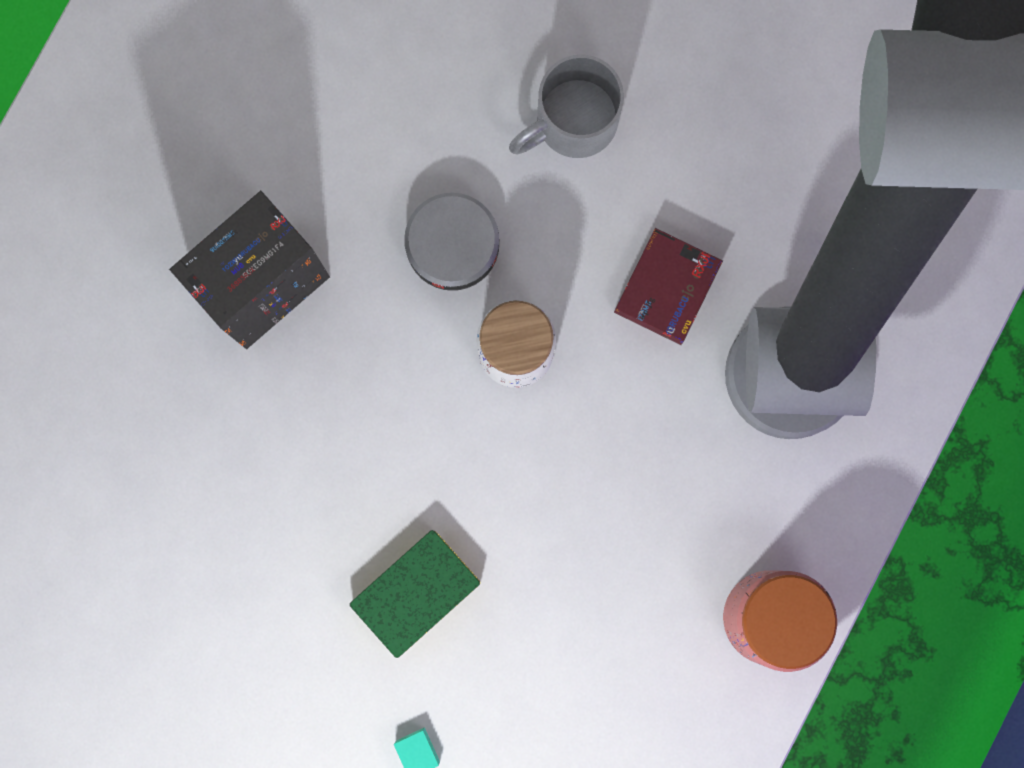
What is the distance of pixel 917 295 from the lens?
176.6 centimetres

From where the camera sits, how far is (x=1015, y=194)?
1.775 metres

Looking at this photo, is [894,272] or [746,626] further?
[746,626]

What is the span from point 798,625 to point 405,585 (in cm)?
34.5

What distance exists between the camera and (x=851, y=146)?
5.836ft

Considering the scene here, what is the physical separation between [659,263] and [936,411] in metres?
0.285

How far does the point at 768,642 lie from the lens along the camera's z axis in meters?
1.606

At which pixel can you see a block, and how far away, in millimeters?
(417, 750), 1692 millimeters

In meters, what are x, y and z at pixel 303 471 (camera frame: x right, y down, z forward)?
(-0.188, 0.079, 1.751)

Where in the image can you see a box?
(251, 271)

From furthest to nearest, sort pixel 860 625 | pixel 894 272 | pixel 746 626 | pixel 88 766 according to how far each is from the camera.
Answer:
pixel 860 625 > pixel 88 766 > pixel 746 626 > pixel 894 272

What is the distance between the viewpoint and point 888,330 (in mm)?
1763

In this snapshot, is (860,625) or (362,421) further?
(860,625)

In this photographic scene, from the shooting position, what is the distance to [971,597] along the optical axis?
2.499 metres

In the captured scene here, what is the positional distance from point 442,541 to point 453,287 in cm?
22.8

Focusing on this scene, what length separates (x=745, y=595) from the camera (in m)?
1.628

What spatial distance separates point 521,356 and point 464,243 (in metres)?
0.140

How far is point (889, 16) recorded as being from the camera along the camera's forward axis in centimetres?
179.0

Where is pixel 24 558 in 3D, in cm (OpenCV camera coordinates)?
(-43.7, 15.7, 174.3)
